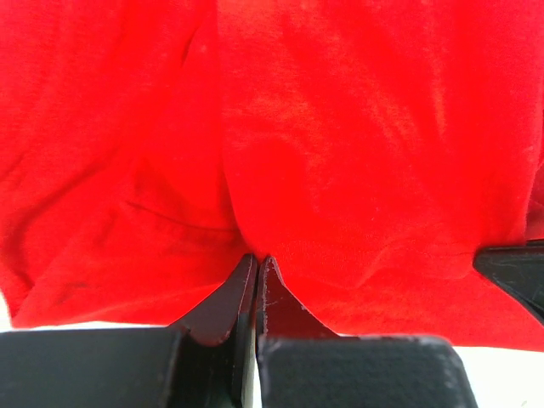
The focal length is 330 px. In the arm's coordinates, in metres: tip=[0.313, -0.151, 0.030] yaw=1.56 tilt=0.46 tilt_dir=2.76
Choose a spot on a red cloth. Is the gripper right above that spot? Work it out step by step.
Red cloth: pixel (348, 140)
Spot straight below the gripper: (257, 253)
Offset right in the picture ≈ 0.039 m
Offset up in the picture ≈ 0.052 m
Picture right, in the arm's axes = (cos(yaw), sin(yaw)) = (cos(1.56), sin(1.56)) = (0.011, 1.000)
Picture up, in the arm's axes = (-sin(yaw), cos(yaw)) = (-1.000, 0.011)
Move = offset right * picture right + offset up * picture up = 0.039 * (0.011, 1.000) + 0.052 * (-1.000, 0.011) = (-0.052, 0.040) m
Target = tip + move = (0.313, -0.151) + (-0.052, 0.040) = (0.261, -0.111) m
Distance to move = sqrt((-0.052)^2 + 0.040^2) = 0.066 m
Lined up (within 0.02 m)? 0.066 >= 0.02, so no
